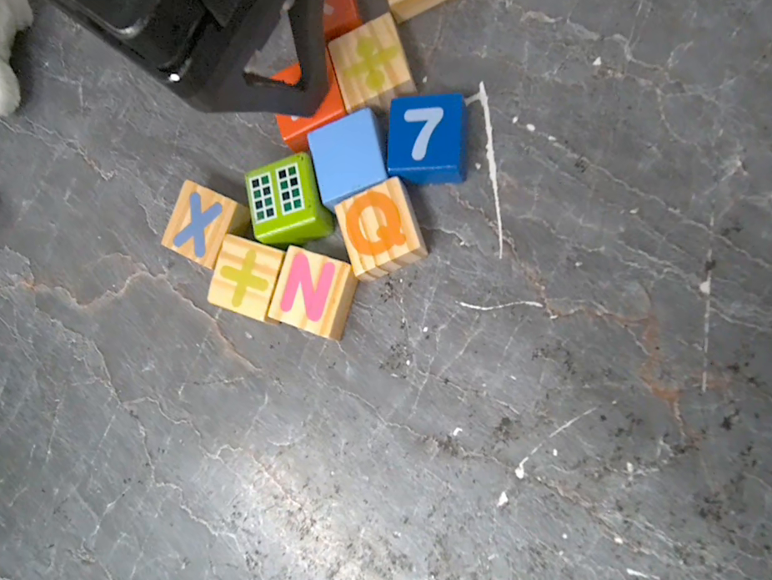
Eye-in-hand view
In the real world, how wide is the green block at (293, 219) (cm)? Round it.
3

